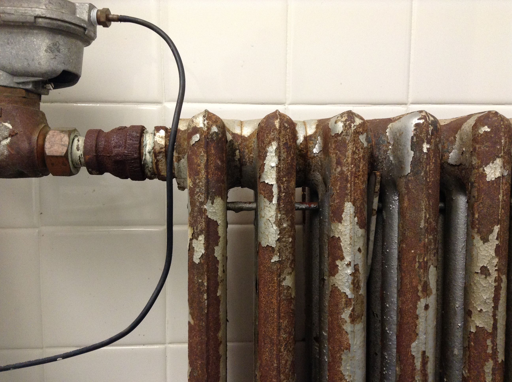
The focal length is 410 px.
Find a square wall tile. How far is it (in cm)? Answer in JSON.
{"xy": [105, 186], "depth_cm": 39.5}
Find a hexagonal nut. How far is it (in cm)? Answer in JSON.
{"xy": [60, 152], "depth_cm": 29.6}
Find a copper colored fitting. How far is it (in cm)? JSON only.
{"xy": [115, 152], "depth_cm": 29.4}
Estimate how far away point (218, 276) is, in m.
0.28
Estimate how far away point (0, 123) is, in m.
0.29
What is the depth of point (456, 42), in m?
0.40
